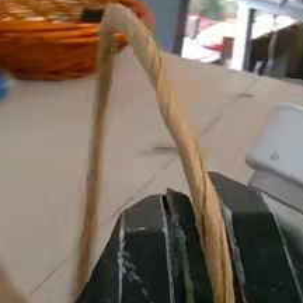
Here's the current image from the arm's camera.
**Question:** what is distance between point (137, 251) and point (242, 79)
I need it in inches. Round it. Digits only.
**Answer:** 26

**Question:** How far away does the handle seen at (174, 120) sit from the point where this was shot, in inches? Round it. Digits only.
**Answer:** 3

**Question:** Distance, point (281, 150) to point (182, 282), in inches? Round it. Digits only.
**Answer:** 2

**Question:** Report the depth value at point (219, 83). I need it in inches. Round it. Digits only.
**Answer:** 27

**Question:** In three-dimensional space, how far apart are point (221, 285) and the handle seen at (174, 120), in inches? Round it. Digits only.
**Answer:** 1

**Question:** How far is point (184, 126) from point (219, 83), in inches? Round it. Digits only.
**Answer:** 24

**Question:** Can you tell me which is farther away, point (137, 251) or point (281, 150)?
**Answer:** point (281, 150)

